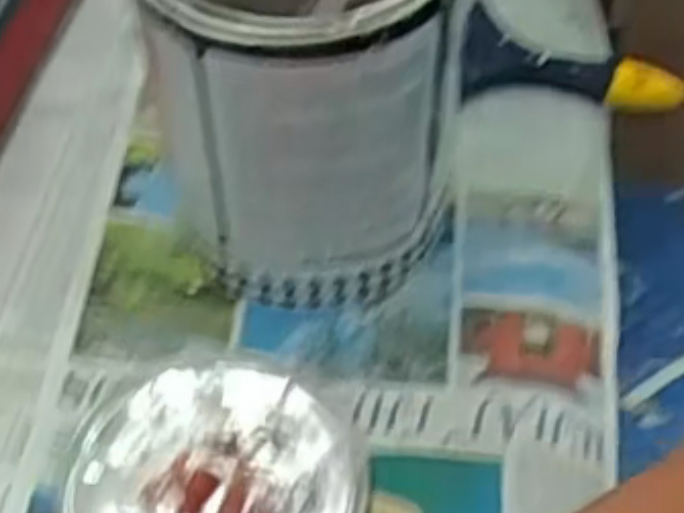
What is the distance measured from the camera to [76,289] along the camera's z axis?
0.68 metres

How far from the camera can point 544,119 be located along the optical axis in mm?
752

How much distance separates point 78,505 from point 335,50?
26.2 cm

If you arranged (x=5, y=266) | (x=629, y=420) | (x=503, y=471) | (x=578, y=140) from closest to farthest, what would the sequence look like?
(x=503, y=471) < (x=5, y=266) < (x=578, y=140) < (x=629, y=420)

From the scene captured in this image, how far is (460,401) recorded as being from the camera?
61.8cm

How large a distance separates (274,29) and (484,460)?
0.25 m

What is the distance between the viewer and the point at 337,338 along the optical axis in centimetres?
64.4

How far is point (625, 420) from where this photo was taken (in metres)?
1.67

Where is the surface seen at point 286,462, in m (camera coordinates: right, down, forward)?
(-0.028, 0.106, 0.598)

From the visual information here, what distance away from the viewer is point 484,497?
1.954ft

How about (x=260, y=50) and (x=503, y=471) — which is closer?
(x=260, y=50)

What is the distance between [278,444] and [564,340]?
0.565 ft

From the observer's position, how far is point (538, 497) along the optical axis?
0.60 metres

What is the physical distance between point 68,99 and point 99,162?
0.159 feet

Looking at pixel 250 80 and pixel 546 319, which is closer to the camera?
pixel 250 80

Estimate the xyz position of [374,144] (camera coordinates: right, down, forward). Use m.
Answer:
(0.016, -0.053, 0.561)

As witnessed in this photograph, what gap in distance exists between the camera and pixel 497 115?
748 millimetres

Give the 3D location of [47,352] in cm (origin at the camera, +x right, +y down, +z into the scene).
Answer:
(-16.1, 5.3, 63.7)

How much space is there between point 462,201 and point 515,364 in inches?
4.89

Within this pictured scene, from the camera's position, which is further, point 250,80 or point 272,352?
point 272,352

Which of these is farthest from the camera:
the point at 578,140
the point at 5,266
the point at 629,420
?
the point at 629,420

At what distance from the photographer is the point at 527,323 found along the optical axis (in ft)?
2.14

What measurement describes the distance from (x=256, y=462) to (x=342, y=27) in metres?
0.23
